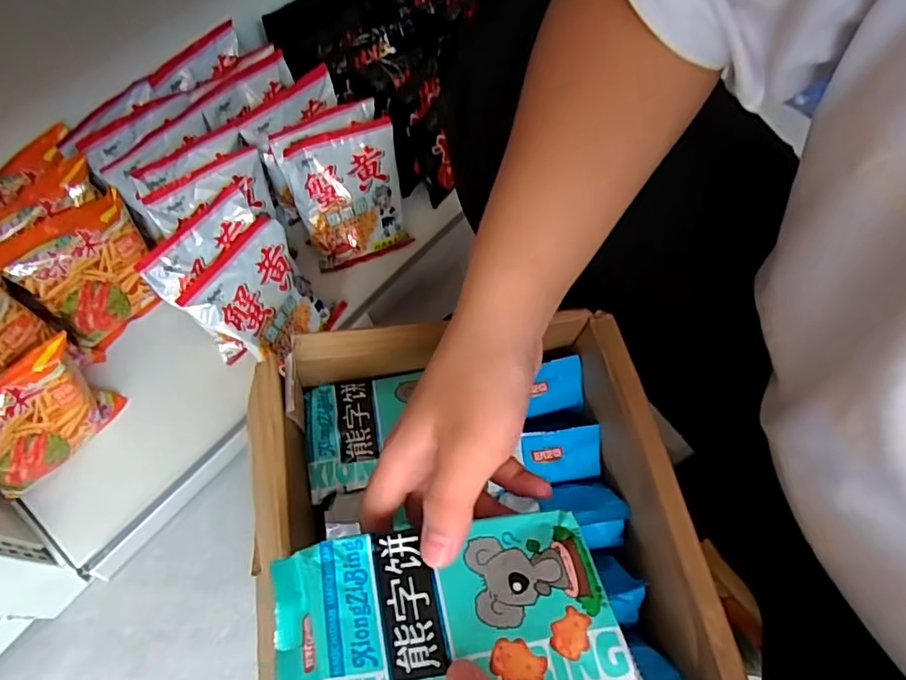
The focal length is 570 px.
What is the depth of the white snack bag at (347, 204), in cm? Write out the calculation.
Endpoints: (332, 131), (368, 260)
Real size ~ 15.8 cm
Size in pixels = sqrt((368 - 332)**2 + (260 - 131)**2) = 134 px
Distance = focal length * real size / size in pixels = 570 * 15.8 / 134 = 67.2 cm
